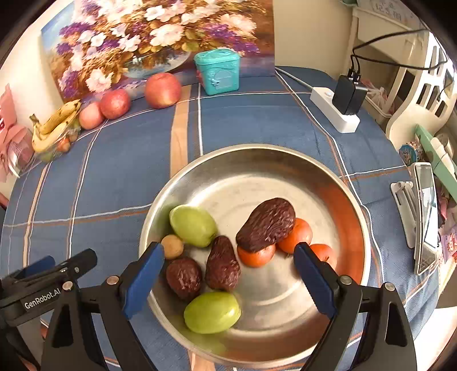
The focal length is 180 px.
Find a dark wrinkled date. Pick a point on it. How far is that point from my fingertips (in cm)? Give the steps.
Where the fingertips would meet: pixel (229, 244), depth ≈ 12.9 cm
Dark wrinkled date: pixel (268, 224), depth ≈ 12.9 cm
Ahead = object depth − fingertip depth = 12.9 − 12.9 = 0.0 cm
Right of the fingertips ≈ 3.0 cm
Down from the fingertips ≈ -1.5 cm
Total distance = √(ahead² + right² + down²) = √(0.0² + 3.0² + (-1.5)²) = 3.4 cm
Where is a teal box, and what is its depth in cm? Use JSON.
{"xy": [218, 66], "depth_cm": 25.5}
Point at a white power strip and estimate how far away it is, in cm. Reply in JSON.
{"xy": [321, 96], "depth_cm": 25.9}
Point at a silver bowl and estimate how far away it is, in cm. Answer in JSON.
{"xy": [280, 327], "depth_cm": 13.2}
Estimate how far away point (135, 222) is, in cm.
19.6
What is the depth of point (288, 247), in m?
0.15
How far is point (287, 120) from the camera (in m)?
0.26
